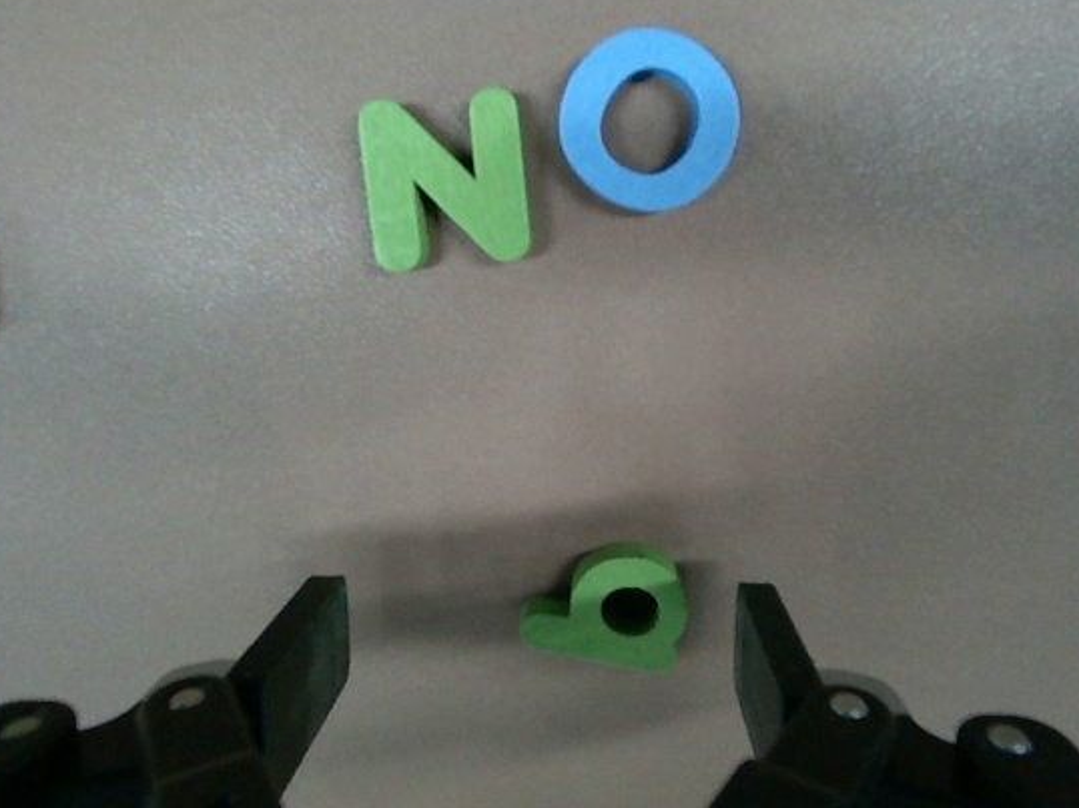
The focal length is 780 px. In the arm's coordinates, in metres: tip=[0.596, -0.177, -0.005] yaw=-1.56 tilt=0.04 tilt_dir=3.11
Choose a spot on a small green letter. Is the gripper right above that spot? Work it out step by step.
Small green letter: at (612, 604)
Spot straight below the gripper: (541, 629)
Offset right in the picture ~ 0.015 m
Offset up in the picture ~ 0.006 m
Picture right, in the arm's axes = (cos(yaw), sin(yaw)) = (cos(-1.56), sin(-1.56)) = (0.011, -1.000)
Picture up, in the arm's axes = (-sin(yaw), cos(yaw)) = (1.000, 0.011)
Move = offset right * picture right + offset up * picture up = 0.015 * (0.011, -1.000) + 0.006 * (1.000, 0.011) = (0.006, -0.015) m
New position = tip + move = (0.596, -0.177) + (0.006, -0.015) = (0.602, -0.192) m
Distance to move = sqrt(0.006**2 + (-0.015)**2) = 0.016 m
Lined up (within 0.02 m)? 0.016 < 0.02, so yes
